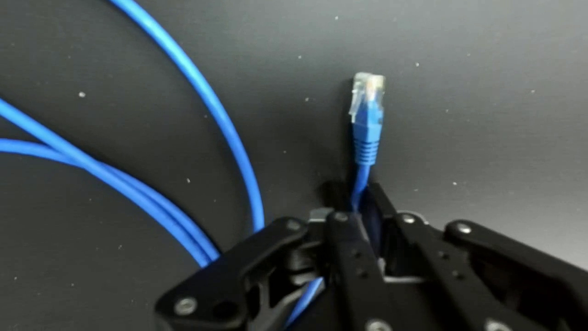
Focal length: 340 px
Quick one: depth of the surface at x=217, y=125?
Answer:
The surface at x=217, y=125 sits about 15.7 cm away.
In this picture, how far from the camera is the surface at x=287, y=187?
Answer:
Maybe 17.0 cm.
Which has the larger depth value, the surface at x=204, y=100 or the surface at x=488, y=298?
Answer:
The surface at x=204, y=100 is more distant.
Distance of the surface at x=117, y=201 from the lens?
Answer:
The surface at x=117, y=201 sits about 16.9 cm away.
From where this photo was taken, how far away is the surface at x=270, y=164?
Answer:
I'd estimate 16.5 cm.
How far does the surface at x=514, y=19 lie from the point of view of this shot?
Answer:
I'd estimate 14.7 cm.
